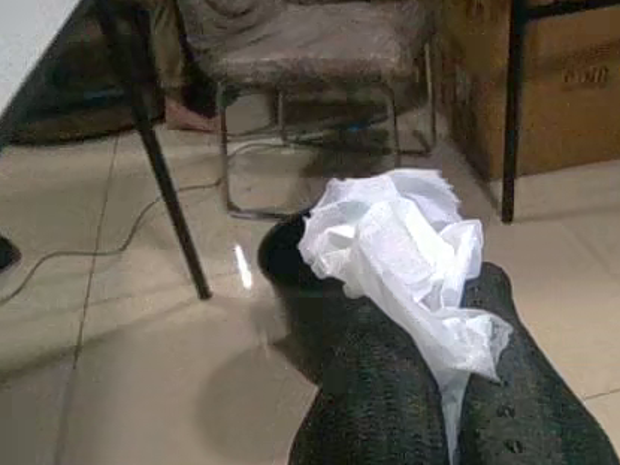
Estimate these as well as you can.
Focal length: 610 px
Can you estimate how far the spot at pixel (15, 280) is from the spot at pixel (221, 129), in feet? About 1.9ft.
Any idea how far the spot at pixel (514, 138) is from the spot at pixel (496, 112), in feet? About 0.5ft.
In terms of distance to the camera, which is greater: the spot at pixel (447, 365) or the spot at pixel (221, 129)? The spot at pixel (221, 129).
